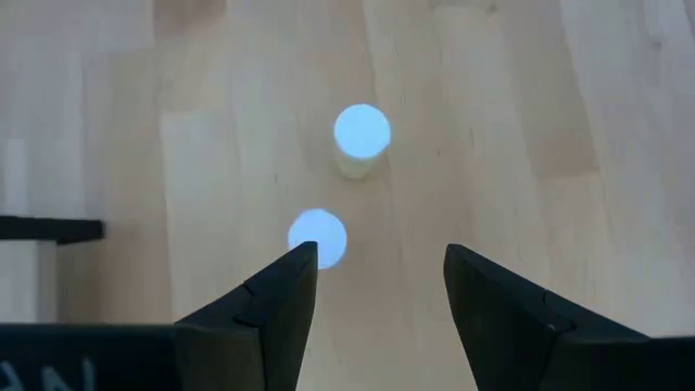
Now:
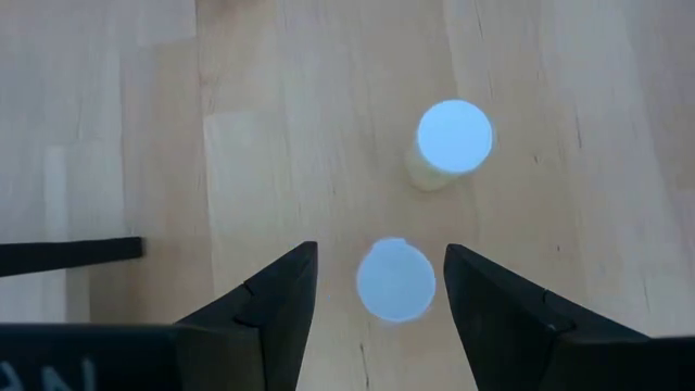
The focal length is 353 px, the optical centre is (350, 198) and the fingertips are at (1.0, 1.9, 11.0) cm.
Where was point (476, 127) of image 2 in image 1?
[377, 124]
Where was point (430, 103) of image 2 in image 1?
[344, 107]
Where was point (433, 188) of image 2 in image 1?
[357, 176]
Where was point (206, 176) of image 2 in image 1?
[163, 168]
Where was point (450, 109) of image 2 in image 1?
[358, 111]
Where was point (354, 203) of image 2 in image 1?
[293, 188]
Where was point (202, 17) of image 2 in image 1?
[160, 30]
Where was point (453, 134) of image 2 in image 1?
[360, 129]
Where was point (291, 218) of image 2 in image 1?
[239, 203]
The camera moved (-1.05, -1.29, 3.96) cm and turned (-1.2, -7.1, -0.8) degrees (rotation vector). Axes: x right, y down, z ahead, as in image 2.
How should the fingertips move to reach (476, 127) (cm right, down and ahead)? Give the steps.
In image 1: (377, 124)
Lens distortion: small
Corrected for the turn = (377, 124) rotated by (1.2, 7.1, 0.8) degrees = (423, 116)
Disparity in x = 423 - 476 = -53 px
Pixels from centre = 423 - 350 = 73 px
Depth = (focal length * move right - pixels from centre * move ahead) / disparity = (353 * (-1.05) - 73 * 3.96) / (-53) = (-370.65 - 289.08) / (-53) = -659.73 / (-53) = 12.4 cm
Right of the camera = (x - centre x) * depth / focal length = (476 - 350) * 12.4 / 353 = 4.4 cm
Down from the camera = (y - centre y) * depth / focal length = (127 - 198) * 12.4 / 353 = -2.5 cm
From the fingertips = (right, down, depth) - fingertips = (4.4, -2.5, 12.4) - (1.0, 1.9, 11.0) = (3.4, -4.4, 1.4) cm
Between the fingers? no
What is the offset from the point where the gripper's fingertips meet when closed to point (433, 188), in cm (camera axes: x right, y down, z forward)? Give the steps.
In image 1: (357, 176)
Lens distortion: small
Corrected for the turn = (357, 176) rotated by (1.2, 7.1, 0.8) degrees = (402, 169)
Disparity in x = 402 - 433 = -31 px
Pixels from centre = 402 - 350 = 52 px
Depth = (focal length * move right - pixels from centre * move ahead) / disparity = (353 * (-1.05) - 52 * 3.96) / (-31) = (-370.65 - 205.92) / (-31) = -576.57 / (-31) = 18.6 cm
Right of the camera = (x - centre x) * depth / focal length = (433 - 350) * 18.6 / 353 = 4.4 cm
Down from the camera = (y - centre y) * depth / focal length = (188 - 198) * 18.6 / 353 = -0.5 cm
From the fingertips = (right, down, depth) - fingertips = (4.4, -0.5, 18.6) - (1.0, 1.9, 11.0) = (3.4, -2.4, 7.6) cm
Between the fingers? no
